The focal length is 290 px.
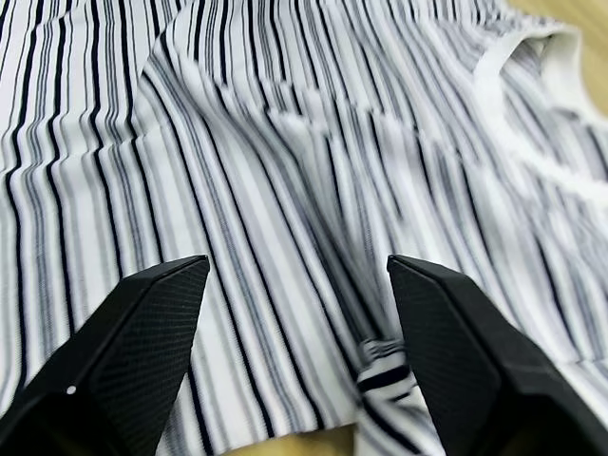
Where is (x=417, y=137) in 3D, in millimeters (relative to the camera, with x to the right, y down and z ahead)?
(66, -62, 166)

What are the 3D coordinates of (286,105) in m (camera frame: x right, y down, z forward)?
(-0.010, -0.087, 0.181)

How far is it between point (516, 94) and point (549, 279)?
143 millimetres

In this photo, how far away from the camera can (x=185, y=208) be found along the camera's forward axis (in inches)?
5.89

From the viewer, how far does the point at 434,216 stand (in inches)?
5.93

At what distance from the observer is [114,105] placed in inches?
6.90

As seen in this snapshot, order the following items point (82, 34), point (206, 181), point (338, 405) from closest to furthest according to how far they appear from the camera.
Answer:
point (338, 405), point (206, 181), point (82, 34)

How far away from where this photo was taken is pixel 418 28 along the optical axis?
232mm

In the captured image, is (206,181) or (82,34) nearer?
(206,181)

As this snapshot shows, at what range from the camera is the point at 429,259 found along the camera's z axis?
0.459 feet

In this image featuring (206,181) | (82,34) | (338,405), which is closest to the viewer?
(338,405)

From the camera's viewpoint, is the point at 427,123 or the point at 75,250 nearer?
the point at 75,250

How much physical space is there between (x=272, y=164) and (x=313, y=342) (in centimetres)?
9.8

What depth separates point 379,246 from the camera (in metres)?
0.14

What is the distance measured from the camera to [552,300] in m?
0.14

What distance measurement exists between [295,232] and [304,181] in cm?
3.0

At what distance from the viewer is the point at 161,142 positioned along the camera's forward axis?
0.16 m

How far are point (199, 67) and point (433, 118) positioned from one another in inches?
6.20

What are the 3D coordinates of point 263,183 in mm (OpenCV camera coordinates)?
(-22, -34, 159)

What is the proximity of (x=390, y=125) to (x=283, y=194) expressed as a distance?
76 millimetres

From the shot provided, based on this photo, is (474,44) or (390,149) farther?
(474,44)

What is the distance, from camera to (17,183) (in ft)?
0.47

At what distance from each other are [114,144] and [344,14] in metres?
0.20
